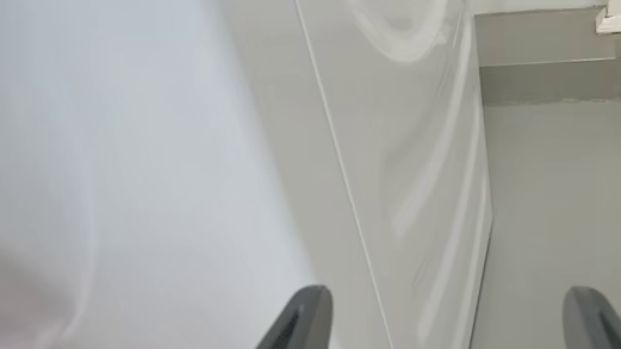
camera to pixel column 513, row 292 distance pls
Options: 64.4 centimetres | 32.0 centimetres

64.4 centimetres

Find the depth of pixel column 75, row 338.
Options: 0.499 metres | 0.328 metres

0.328 metres

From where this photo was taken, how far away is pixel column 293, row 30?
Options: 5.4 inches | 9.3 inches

9.3 inches

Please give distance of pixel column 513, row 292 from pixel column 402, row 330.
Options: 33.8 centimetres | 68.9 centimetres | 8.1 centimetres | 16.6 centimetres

33.8 centimetres

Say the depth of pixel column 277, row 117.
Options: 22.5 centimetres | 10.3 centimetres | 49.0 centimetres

22.5 centimetres

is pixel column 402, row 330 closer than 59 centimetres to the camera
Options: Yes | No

Yes

